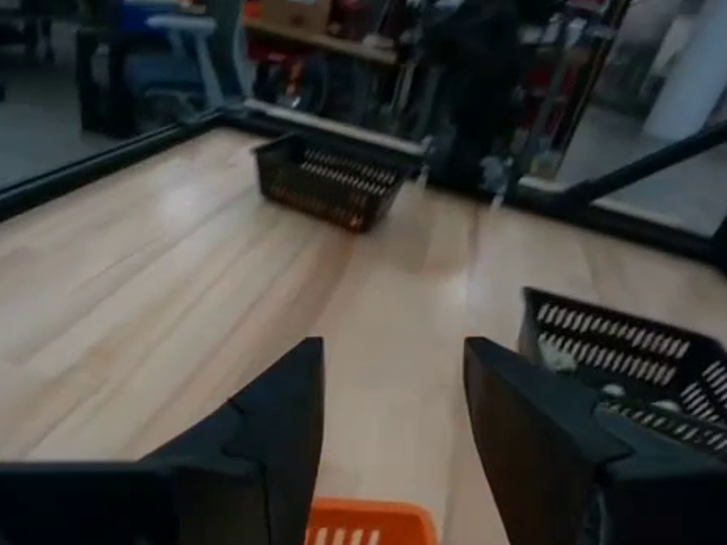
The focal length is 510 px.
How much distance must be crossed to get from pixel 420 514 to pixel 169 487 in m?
0.19

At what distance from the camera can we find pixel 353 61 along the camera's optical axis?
2959 mm

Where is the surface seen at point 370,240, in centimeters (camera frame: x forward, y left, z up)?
(52.8, -0.7, 3.3)

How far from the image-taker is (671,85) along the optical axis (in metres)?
4.25

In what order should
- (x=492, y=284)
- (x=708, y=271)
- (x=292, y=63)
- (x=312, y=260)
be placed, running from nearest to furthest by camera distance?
(x=312, y=260) < (x=492, y=284) < (x=708, y=271) < (x=292, y=63)

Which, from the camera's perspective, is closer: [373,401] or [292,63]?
[373,401]

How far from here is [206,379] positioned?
1.015ft

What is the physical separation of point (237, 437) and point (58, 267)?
0.38m

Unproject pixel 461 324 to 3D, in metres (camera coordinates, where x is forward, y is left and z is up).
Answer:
(0.425, -0.082, -0.044)

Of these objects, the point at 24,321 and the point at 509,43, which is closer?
the point at 24,321

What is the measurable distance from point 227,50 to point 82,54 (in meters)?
1.09

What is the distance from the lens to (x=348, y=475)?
0.896 ft

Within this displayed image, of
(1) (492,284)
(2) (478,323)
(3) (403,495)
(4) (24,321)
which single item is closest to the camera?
(3) (403,495)

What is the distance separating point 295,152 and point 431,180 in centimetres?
20.7

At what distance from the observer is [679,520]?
0.05 metres

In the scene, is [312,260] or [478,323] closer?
[478,323]

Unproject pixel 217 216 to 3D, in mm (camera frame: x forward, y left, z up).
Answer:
(501, 145, 55)

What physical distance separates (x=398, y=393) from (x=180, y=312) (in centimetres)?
16.4

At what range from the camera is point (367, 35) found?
9.808ft

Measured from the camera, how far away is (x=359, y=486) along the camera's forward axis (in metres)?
0.27

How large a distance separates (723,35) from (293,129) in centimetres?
466.9

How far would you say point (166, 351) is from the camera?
324mm

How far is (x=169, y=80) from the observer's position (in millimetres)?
2112
